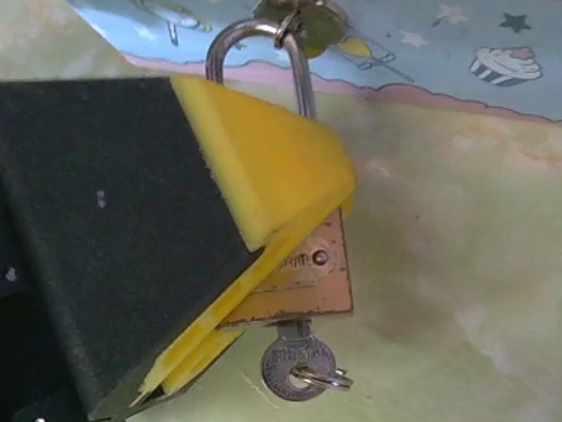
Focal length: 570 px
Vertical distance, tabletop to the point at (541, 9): 5 cm
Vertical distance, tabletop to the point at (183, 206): 8 cm
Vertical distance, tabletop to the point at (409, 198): 0 cm
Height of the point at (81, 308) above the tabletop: 8 cm
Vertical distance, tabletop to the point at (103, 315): 8 cm
